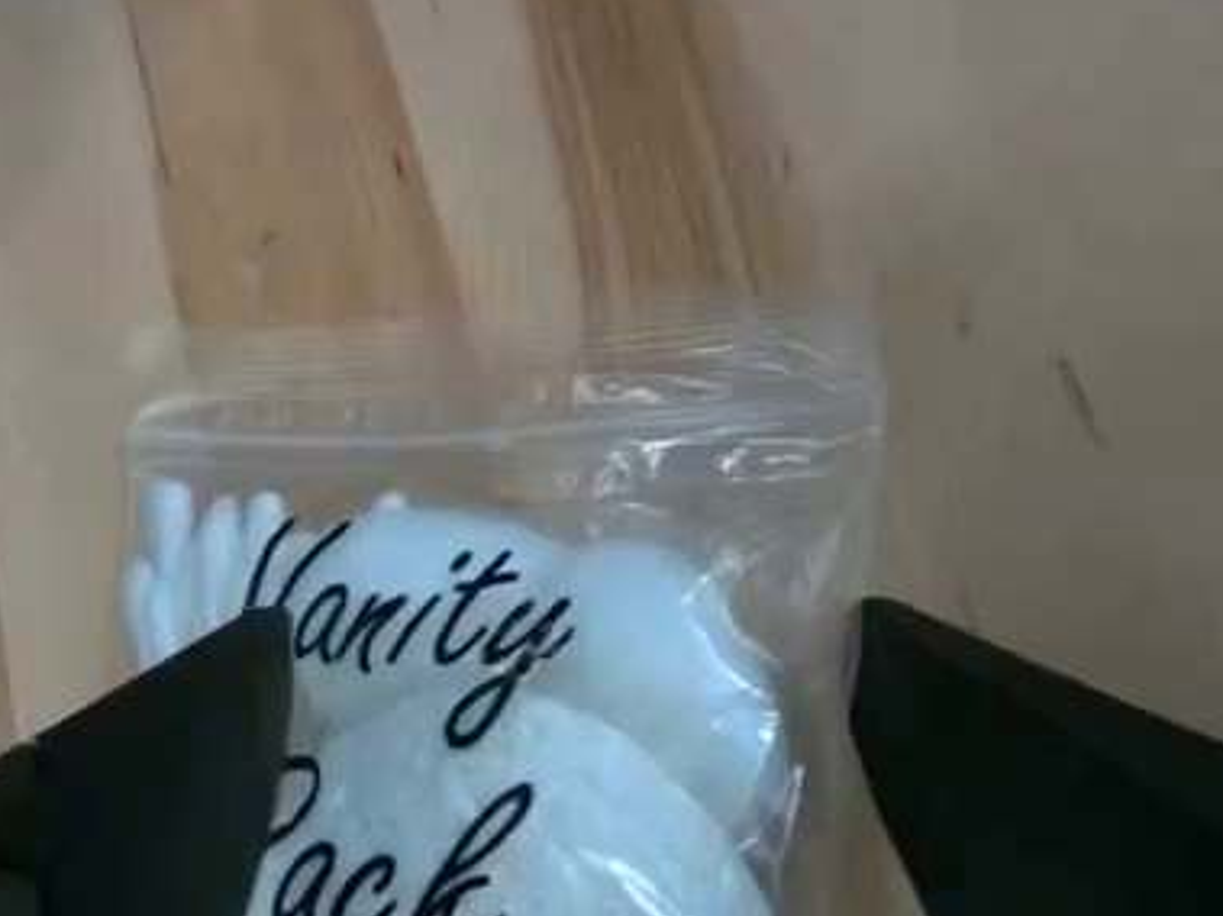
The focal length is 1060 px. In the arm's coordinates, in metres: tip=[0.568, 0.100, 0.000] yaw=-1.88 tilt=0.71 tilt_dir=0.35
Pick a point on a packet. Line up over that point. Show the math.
Packet: at (553, 540)
Going straight down, the gripper lands at: (597, 665)
Gap right in the picture ≈ 0.001 m
Gap up in the picture ≈ 0.012 m
Picture right, in the arm's axes = (cos(yaw), sin(yaw)) = (cos(-1.88), sin(-1.88)) = (-0.304, -0.953)
Picture up, in the arm's axes = (-sin(yaw), cos(yaw)) = (0.953, -0.304)
Move = gap right * picture right + gap up * picture up = 0.001 * (-0.304, -0.953) + 0.012 * (0.953, -0.304) = (0.011, -0.005) m
New position = tip + move = (0.568, 0.100) + (0.011, -0.005) = (0.579, 0.095) m
Length of the move = sqrt(0.011^2 + (-0.005)^2) = 0.012 m
Lined up to begin with (within 0.02 m)? 0.012 < 0.02, so yes
